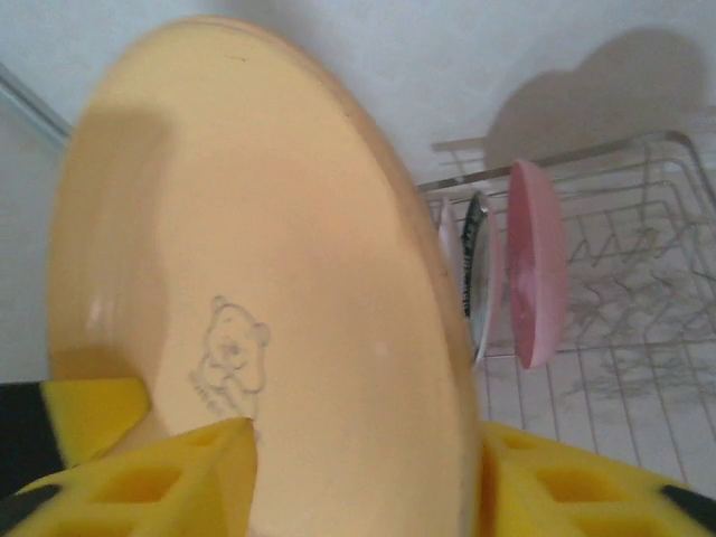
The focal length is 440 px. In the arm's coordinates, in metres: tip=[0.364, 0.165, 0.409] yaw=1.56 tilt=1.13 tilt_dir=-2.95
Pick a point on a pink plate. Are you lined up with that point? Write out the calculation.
Pink plate: at (535, 229)
Going straight down, the gripper lands at: (381, 457)
Offset right in the picture ≈ 0.065 m
Offset up in the picture ≈ 0.208 m
Picture right, in the arm's axes = (cos(yaw), sin(yaw)) = (cos(1.56), sin(1.56)) = (0.011, 1.000)
Picture up, in the arm's axes = (-sin(yaw), cos(yaw)) = (-1.000, 0.011)
Move = offset right × picture right + offset up × picture up = 0.065 × (0.011, 1.000) + 0.208 × (-1.000, 0.011) = (-0.207, 0.067) m
New position = tip + move = (0.364, 0.165) + (-0.207, 0.067) = (0.157, 0.232) m
Length of the move = √((-0.207)² + 0.067²) = 0.218 m
Lined up (within 0.02 m)? 0.218 ≥ 0.02, so no
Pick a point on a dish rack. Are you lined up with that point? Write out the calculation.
Dish rack: at (624, 392)
Going straight down, the gripper lands at: (381, 457)
Offset right in the picture ≈ 0.116 m
Offset up in the picture ≈ 0.143 m
Picture right, in the arm's axes = (cos(yaw), sin(yaw)) = (cos(1.56), sin(1.56)) = (0.011, 1.000)
Picture up, in the arm's axes = (-sin(yaw), cos(yaw)) = (-1.000, 0.011)
Move = offset right × picture right + offset up × picture up = 0.116 × (0.011, 1.000) + 0.143 × (-1.000, 0.011) = (-0.142, 0.118) m
New position = tip + move = (0.364, 0.165) + (-0.142, 0.118) = (0.222, 0.283) m
Length of the move = √((-0.142)² + 0.118²) = 0.185 m
Lined up (within 0.02 m)? 0.185 ≥ 0.02, so no
